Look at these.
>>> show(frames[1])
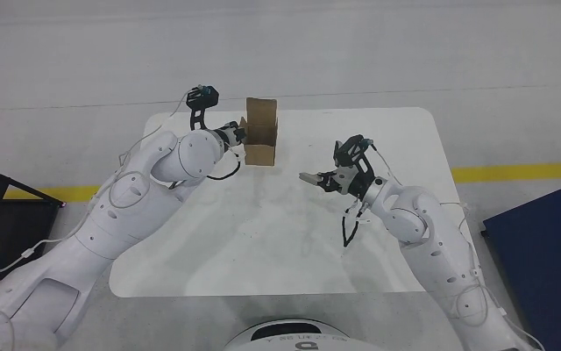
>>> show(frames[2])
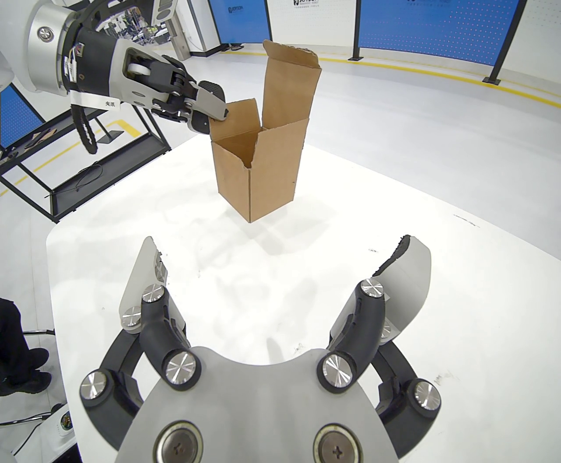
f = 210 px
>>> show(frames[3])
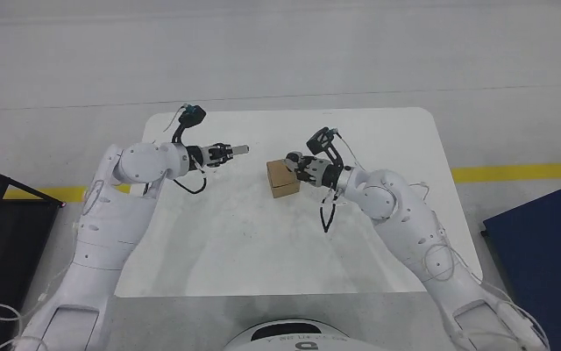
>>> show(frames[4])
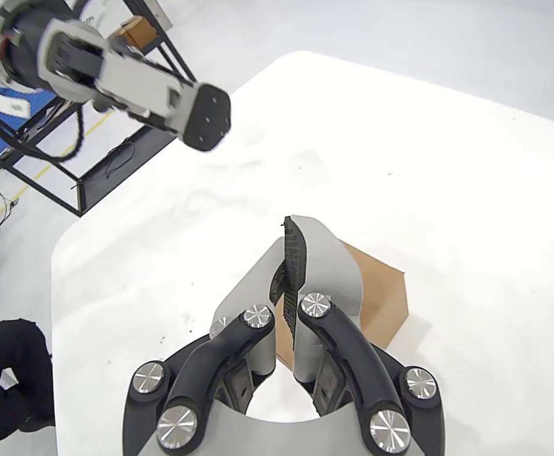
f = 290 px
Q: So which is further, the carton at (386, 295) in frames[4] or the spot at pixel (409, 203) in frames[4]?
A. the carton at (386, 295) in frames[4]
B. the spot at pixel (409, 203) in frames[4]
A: B
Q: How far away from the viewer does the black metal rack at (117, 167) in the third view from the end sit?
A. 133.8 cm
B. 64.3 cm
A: A
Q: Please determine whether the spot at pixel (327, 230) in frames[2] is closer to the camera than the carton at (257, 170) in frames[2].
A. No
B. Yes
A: A
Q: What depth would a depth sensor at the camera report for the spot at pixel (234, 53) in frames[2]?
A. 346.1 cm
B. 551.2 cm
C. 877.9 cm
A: A
